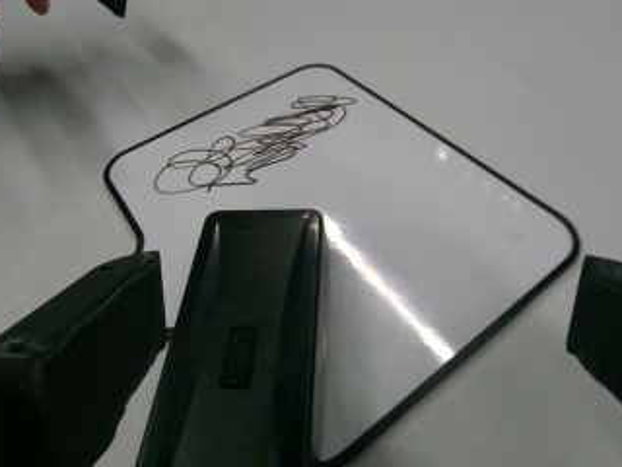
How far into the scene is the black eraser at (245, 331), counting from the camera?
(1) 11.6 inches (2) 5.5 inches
(2)
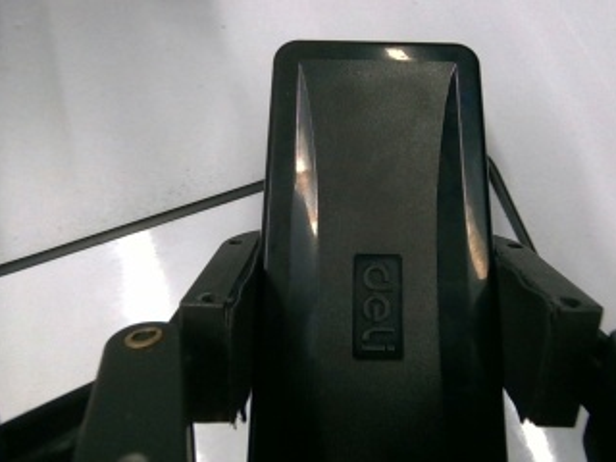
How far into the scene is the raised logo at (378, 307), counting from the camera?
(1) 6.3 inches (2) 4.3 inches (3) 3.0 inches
(3)
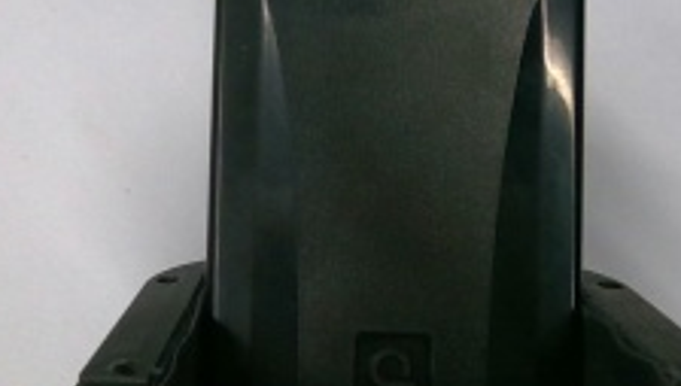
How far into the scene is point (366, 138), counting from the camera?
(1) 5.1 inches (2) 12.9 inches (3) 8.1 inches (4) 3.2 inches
(4)
